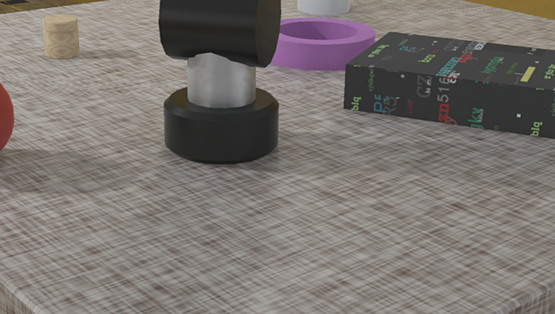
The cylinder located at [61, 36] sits 85.0 centimeters from the camera.
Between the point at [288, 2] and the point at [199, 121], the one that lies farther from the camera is the point at [288, 2].
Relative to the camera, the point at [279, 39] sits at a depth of 84.6 centimeters.
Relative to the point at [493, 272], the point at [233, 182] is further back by 10.5 centimeters.
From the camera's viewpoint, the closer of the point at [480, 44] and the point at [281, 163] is the point at [281, 163].
